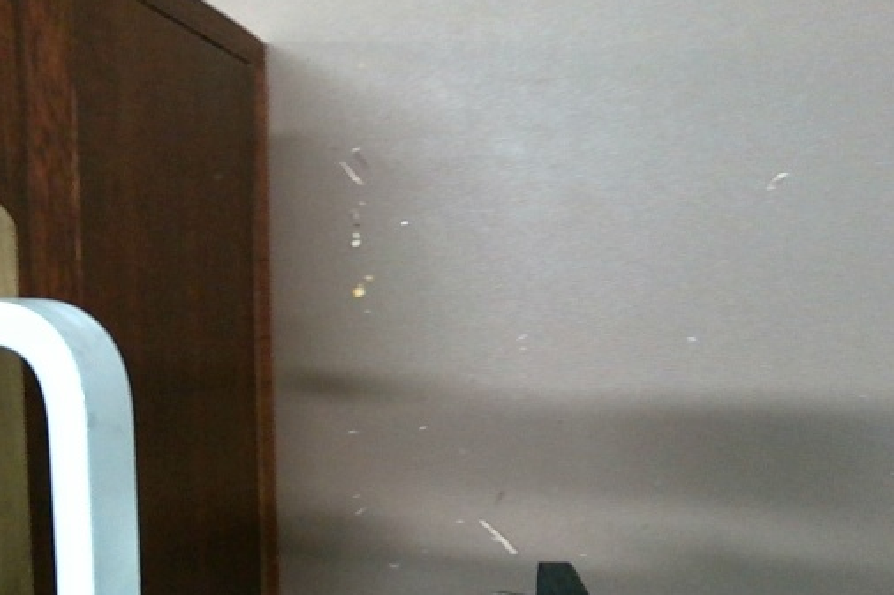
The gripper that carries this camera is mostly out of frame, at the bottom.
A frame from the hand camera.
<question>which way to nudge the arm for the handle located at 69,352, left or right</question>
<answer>left</answer>
